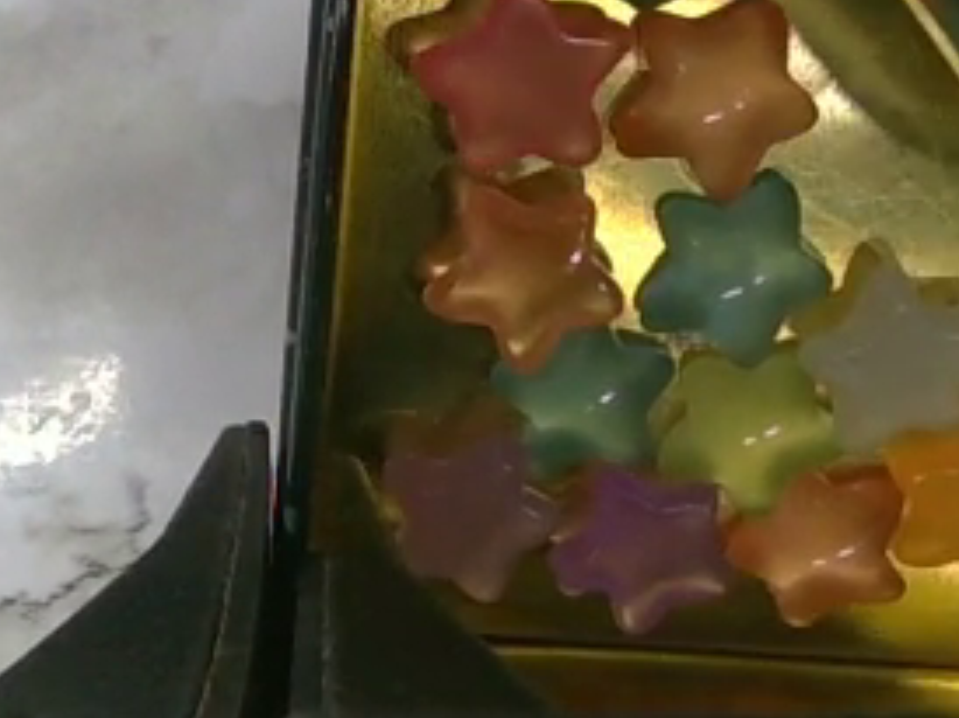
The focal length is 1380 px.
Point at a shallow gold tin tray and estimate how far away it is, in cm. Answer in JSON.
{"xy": [925, 653], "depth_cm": 17.3}
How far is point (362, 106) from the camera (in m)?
0.145
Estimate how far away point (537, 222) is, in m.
0.146
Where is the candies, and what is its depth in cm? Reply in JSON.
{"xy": [645, 89], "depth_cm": 14.1}
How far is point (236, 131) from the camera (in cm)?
15.7
